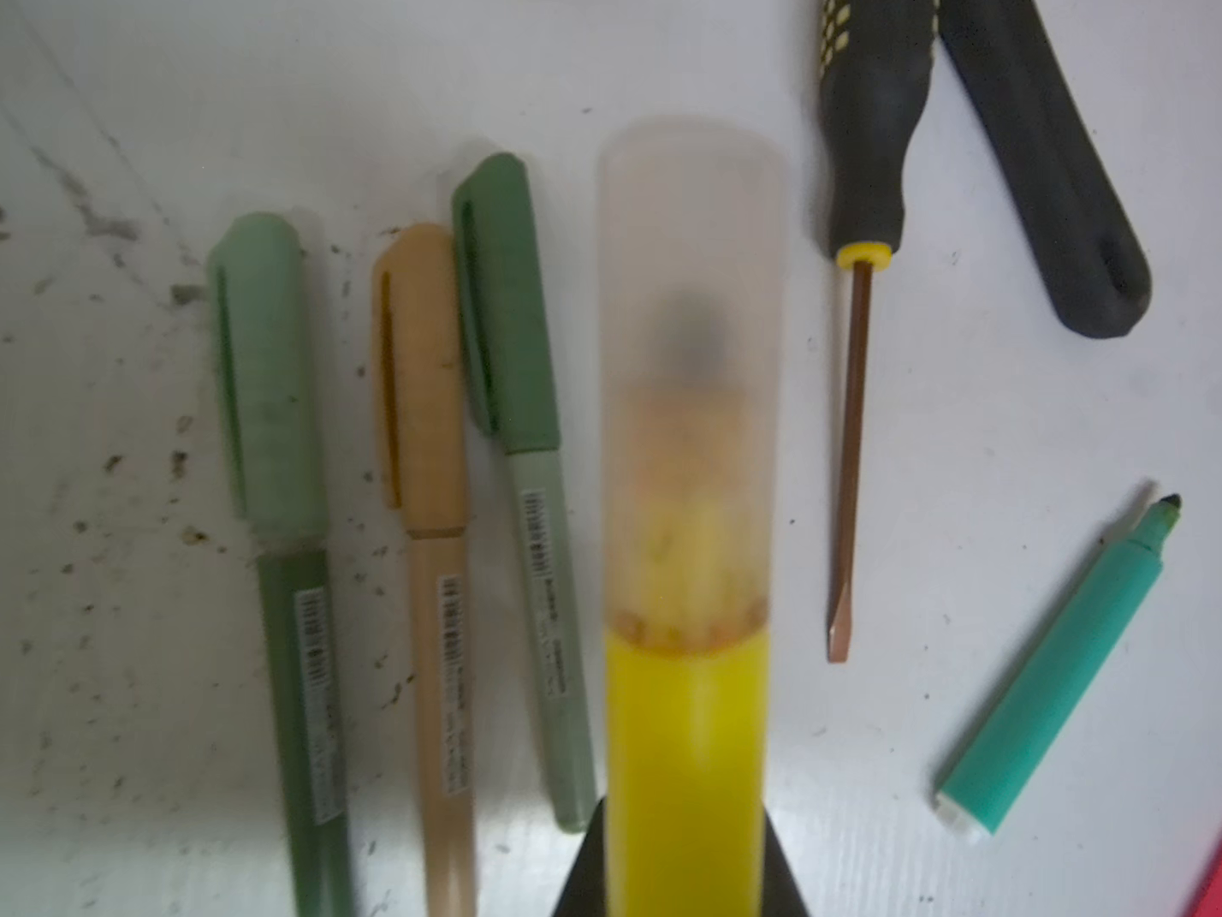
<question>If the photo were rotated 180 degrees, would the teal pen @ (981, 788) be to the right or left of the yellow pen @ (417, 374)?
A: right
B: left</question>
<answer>B</answer>
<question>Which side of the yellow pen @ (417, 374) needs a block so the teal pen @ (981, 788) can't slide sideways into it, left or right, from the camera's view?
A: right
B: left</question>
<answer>A</answer>
